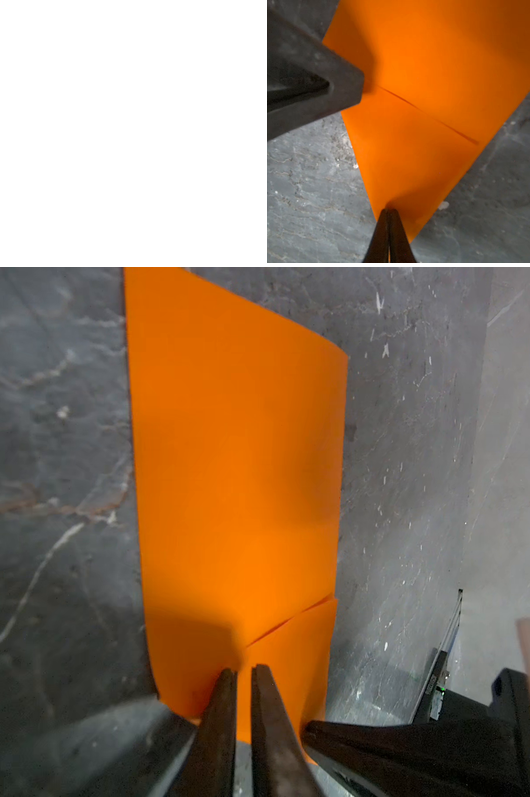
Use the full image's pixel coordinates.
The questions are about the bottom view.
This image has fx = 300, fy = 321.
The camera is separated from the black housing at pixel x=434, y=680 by 445 mm.
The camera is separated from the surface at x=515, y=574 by 627 mm.
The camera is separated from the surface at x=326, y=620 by 149 mm.
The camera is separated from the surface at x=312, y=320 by 113 mm.
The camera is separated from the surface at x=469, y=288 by 358 mm.
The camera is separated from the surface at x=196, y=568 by 82 mm.
